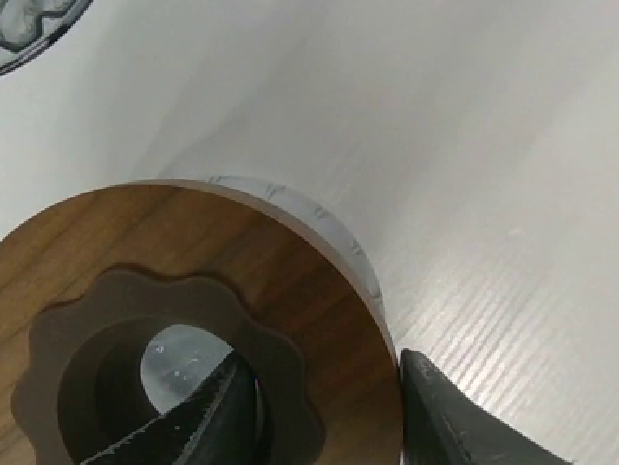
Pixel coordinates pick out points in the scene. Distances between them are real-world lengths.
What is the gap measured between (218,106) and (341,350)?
13.5 centimetres

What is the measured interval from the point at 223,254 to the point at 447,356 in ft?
0.462

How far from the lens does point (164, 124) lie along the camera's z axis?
0.238 metres

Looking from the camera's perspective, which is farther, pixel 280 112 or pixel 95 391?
pixel 280 112

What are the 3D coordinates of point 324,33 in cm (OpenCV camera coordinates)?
(0.5, -7.0, 23.2)

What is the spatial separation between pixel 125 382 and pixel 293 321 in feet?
0.179

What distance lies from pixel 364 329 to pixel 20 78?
0.178 metres

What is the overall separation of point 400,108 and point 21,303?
0.149 metres

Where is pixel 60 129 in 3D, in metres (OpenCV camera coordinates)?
(-0.091, -0.038, 0.240)

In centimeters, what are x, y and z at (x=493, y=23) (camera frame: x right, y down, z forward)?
(6.4, -7.4, 22.9)

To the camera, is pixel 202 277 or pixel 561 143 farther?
pixel 561 143

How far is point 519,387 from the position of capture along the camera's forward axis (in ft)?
0.793

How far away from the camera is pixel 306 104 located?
0.771ft

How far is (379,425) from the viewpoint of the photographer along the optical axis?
12.8cm

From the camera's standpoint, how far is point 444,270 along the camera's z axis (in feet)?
0.783

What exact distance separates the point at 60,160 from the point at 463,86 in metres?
0.149

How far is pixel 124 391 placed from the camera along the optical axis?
15.6cm

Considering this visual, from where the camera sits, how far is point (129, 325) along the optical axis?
0.139m

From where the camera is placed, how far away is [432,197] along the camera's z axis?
0.236m

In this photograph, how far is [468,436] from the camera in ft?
0.299

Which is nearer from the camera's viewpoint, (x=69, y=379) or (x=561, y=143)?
(x=69, y=379)
